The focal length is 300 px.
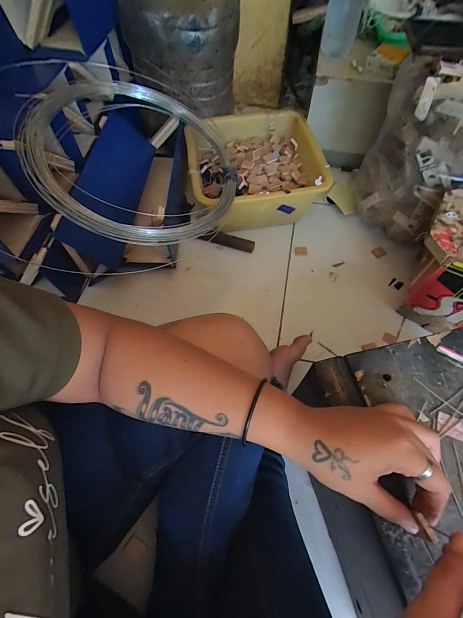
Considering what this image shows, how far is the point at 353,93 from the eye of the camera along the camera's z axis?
0.616 m

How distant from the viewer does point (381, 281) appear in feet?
1.984

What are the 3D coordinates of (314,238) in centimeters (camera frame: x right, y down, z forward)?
(18.5, -15.6, 65.7)

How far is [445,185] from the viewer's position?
497 mm

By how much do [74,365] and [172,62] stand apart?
0.607 m

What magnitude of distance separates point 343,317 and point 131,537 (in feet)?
1.607

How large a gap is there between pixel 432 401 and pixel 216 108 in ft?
2.286

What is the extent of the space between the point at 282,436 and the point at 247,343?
129mm

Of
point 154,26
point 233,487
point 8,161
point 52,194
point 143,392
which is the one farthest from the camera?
point 154,26

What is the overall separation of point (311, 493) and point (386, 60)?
0.810m

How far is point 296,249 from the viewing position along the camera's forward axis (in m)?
0.642

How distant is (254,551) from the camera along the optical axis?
0.324 metres

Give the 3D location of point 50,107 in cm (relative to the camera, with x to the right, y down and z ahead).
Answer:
(-29.3, -32.7, 48.1)

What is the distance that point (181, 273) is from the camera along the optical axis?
0.615 m

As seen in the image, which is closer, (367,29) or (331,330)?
(331,330)

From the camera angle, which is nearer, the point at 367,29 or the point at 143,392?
the point at 143,392

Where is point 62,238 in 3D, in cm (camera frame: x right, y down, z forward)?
(-26.7, -11.1, 46.6)

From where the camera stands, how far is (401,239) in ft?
2.006

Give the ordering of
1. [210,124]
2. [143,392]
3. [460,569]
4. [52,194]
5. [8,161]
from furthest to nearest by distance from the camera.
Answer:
[210,124], [8,161], [52,194], [143,392], [460,569]

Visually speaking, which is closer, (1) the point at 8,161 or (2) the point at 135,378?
(2) the point at 135,378

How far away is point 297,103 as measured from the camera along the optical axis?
89.7 cm

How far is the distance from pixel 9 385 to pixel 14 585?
10.9 cm

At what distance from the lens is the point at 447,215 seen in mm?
447
